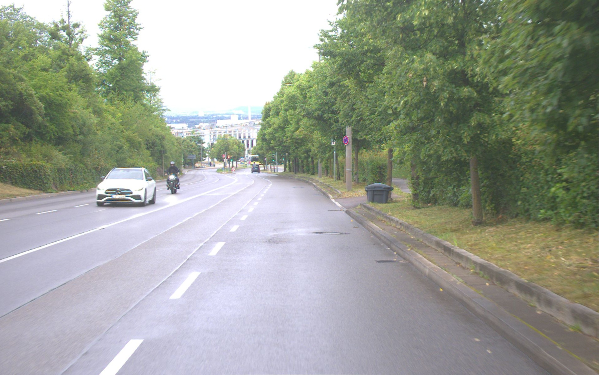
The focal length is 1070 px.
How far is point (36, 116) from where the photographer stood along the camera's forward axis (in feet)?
178

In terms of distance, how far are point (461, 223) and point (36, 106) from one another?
120 ft

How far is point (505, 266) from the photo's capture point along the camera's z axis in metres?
13.3

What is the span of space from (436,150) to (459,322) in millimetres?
7523

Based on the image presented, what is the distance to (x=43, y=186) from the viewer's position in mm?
51008

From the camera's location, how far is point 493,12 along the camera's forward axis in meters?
18.0

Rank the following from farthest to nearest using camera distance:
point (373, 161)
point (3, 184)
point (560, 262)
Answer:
point (373, 161), point (3, 184), point (560, 262)

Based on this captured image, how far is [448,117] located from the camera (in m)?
17.8

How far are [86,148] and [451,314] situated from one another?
48.7 meters

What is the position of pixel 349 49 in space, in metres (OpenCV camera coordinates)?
(1.37, -3.50, 28.09)

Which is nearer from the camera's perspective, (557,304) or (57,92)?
(557,304)

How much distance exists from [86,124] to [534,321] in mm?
52015

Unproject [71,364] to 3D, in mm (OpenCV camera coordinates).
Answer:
(-1768, 1404, 8371)

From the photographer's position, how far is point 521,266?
12950 millimetres

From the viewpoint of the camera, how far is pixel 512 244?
51.5 ft

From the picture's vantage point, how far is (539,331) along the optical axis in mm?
9166

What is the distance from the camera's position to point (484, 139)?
18274 millimetres

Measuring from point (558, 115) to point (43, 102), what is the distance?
4674 cm

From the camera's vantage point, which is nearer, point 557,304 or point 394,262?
point 557,304

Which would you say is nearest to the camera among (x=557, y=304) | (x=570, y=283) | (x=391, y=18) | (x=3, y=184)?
(x=557, y=304)

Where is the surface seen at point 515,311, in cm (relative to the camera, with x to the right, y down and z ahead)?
(216, 125, 1058)

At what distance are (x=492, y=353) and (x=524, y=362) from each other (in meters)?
0.45

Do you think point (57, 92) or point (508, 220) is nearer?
point (508, 220)
